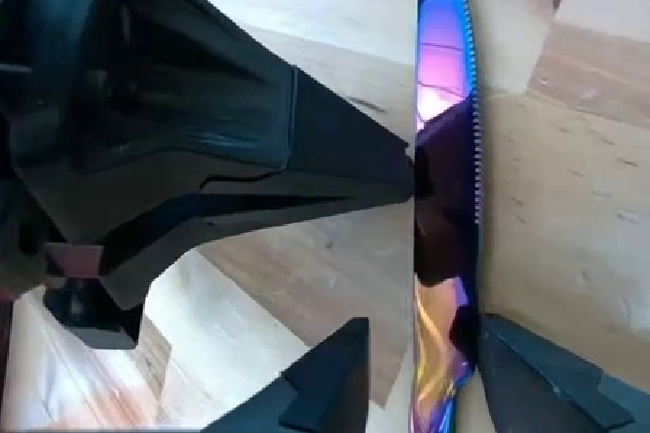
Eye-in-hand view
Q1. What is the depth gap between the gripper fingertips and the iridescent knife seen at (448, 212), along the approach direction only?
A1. about 0.4 inches

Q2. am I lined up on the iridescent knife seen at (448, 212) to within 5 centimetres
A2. yep

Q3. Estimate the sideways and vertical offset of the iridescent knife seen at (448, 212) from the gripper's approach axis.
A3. right: 0.1 inches, then up: 1.1 inches

